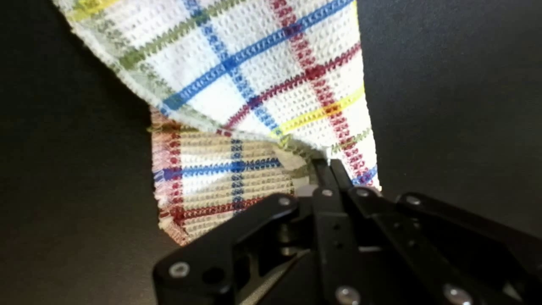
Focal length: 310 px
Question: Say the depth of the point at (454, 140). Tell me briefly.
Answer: Close to 28.2 centimetres.

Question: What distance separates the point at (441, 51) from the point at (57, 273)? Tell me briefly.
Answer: Looks like 31.1 centimetres.

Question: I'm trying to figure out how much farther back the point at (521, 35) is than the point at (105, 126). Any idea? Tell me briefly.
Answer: The point at (521, 35) sits 10.7 centimetres further back.

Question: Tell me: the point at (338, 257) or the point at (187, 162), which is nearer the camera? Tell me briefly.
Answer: Looks like the point at (338, 257).

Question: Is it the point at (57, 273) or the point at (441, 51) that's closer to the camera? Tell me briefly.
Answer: Should be the point at (57, 273).

